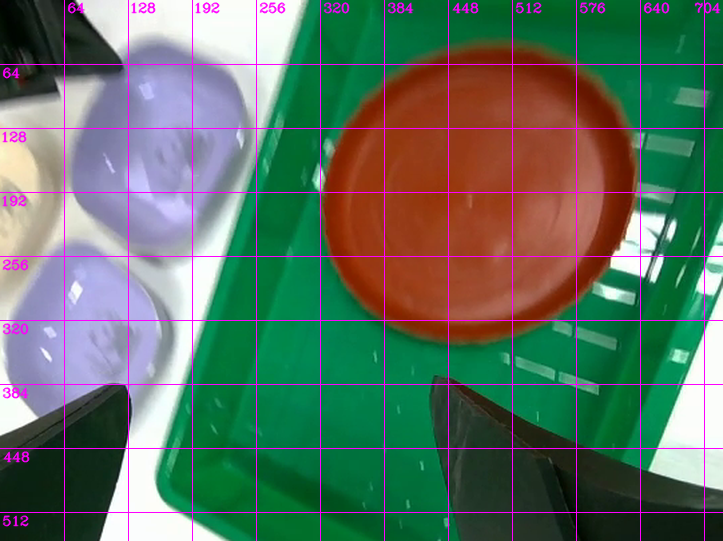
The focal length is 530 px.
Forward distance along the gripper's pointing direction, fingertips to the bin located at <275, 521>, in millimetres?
38 millimetres
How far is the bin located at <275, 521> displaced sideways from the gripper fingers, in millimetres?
left 9 millimetres
